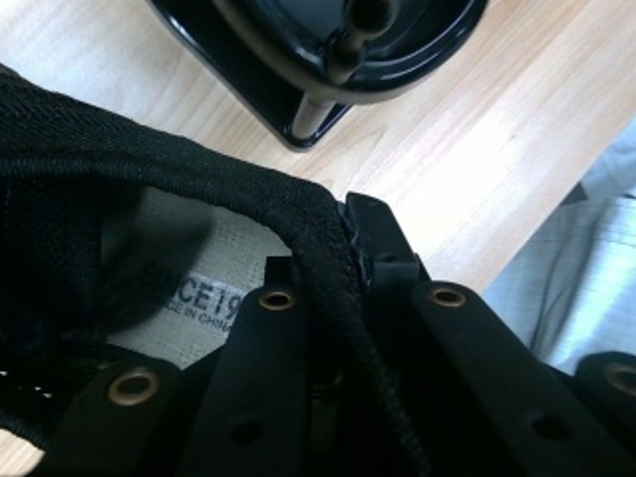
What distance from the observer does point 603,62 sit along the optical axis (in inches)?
12.35

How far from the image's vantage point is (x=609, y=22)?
315mm

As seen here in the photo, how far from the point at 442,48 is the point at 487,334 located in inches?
5.60

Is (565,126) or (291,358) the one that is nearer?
(291,358)

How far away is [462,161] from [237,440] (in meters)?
0.274

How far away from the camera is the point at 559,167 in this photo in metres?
0.306

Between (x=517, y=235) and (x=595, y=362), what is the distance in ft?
0.837

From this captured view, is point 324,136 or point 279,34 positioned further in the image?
point 324,136

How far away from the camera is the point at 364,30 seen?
0.424 ft

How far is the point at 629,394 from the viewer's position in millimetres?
59

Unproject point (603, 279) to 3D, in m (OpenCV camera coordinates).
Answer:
(0.202, 0.029, 0.309)

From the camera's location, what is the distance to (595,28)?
313 millimetres

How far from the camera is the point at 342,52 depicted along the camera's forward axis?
0.487 ft

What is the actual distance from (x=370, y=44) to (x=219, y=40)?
122 millimetres

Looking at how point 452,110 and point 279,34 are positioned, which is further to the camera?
point 452,110

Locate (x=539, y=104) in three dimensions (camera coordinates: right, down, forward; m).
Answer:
(0.155, -0.094, 0.304)

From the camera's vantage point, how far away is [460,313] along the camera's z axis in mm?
75
